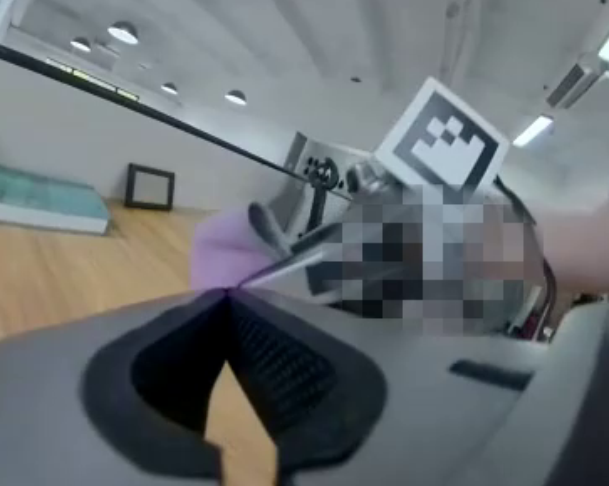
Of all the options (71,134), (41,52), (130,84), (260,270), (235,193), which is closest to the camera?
(260,270)

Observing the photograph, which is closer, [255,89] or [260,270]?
[260,270]

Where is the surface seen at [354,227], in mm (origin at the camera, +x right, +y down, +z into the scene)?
(30, -9, 160)

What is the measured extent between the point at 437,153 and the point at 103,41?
6.99 metres

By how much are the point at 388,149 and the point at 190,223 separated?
62.4 centimetres

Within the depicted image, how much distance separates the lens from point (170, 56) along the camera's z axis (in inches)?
176.29

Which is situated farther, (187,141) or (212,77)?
(212,77)

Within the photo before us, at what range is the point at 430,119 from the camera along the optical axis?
0.13 metres

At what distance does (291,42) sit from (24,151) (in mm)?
5189

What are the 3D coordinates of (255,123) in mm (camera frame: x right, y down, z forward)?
(-1116, -2980, 5779)

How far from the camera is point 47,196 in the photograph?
0.921ft

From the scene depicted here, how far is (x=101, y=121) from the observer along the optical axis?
380mm

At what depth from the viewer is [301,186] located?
5.114ft

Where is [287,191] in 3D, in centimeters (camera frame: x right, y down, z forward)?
(-8.8, -28.2, 141.6)

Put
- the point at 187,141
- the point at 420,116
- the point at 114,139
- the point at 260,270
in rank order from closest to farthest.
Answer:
1. the point at 420,116
2. the point at 260,270
3. the point at 114,139
4. the point at 187,141

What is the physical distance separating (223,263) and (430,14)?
4.01 metres

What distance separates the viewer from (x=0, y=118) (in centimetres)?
19.5

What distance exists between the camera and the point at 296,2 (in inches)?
109.51

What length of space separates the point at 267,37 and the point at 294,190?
4.36m

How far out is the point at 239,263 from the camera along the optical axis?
178 mm

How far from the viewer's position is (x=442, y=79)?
3.58 meters

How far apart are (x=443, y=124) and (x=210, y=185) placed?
80.5cm

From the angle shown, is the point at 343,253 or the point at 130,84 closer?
the point at 343,253
